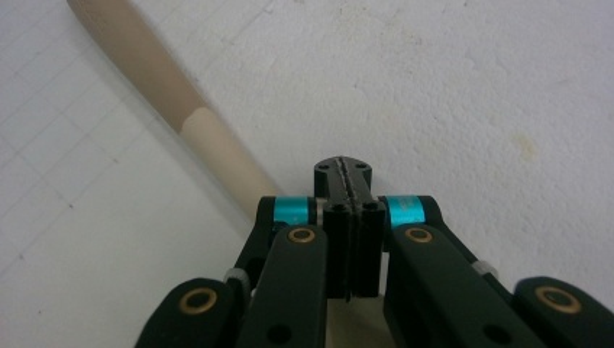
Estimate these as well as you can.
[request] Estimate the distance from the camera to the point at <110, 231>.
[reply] 11.6 cm
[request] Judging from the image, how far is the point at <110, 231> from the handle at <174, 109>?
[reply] 5.3 cm
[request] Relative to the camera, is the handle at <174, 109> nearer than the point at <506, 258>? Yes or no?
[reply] no
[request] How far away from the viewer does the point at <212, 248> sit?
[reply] 11.0 cm
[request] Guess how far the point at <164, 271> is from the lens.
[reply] 10.9 cm
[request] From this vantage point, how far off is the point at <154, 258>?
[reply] 11.1 cm
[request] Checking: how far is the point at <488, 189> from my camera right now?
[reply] 10.7 cm
